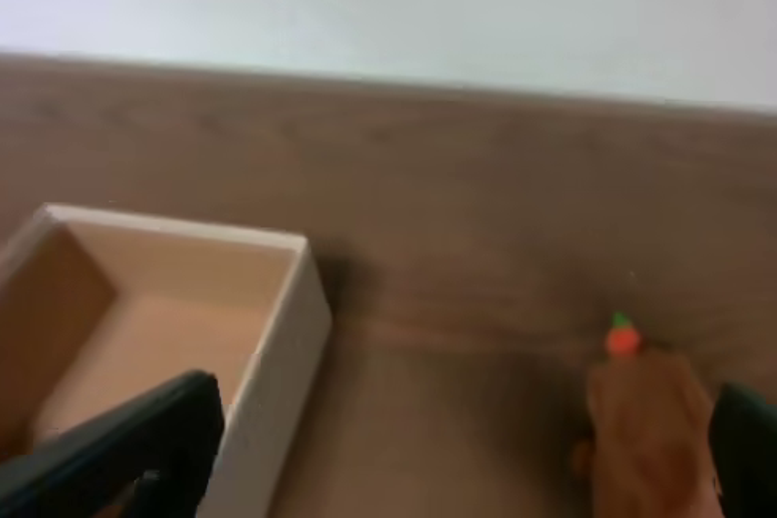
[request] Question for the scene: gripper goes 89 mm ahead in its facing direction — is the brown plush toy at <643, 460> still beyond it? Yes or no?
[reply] Yes.
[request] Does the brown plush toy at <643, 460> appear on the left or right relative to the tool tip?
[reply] Right.
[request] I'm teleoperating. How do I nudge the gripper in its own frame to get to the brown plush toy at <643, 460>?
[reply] 98 mm right; 151 mm down; 124 mm forward.
